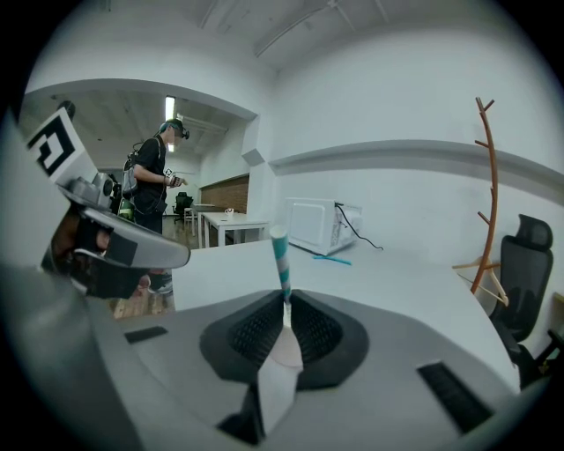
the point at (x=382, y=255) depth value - 2.1 ft
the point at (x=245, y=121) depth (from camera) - 7.2 ft
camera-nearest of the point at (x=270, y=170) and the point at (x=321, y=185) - the point at (x=321, y=185)
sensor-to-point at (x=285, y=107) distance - 4.4 ft
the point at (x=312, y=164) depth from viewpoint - 4.2 ft
